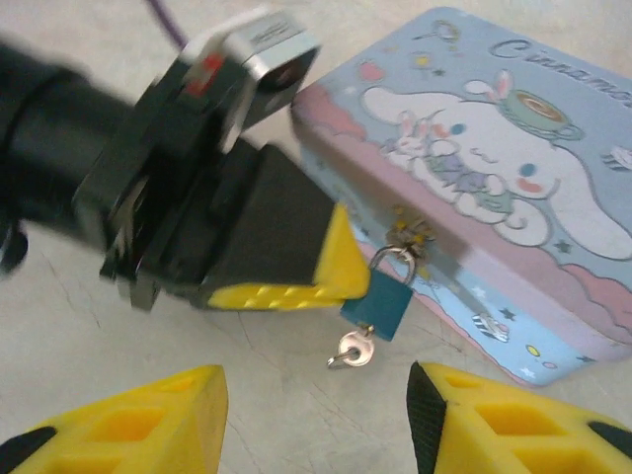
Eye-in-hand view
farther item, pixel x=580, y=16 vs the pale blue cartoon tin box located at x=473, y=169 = Pixel x=580, y=16
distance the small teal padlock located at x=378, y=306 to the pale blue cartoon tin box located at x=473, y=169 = 7 cm
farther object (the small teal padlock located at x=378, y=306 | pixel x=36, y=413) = Pixel x=36, y=413
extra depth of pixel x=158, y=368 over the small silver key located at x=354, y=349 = 4 cm
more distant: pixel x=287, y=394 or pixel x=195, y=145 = Pixel x=287, y=394
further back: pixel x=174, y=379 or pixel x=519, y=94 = Pixel x=519, y=94
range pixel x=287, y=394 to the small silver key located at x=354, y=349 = 5 cm
